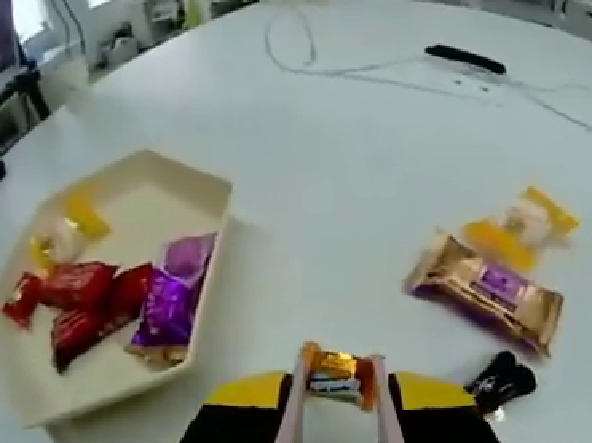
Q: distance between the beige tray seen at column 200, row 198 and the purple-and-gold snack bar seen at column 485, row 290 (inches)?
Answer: 7.3 inches.
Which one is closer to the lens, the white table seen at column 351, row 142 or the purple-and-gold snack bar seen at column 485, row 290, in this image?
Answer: The purple-and-gold snack bar.
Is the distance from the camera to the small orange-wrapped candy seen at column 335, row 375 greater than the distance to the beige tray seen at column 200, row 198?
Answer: Nope.
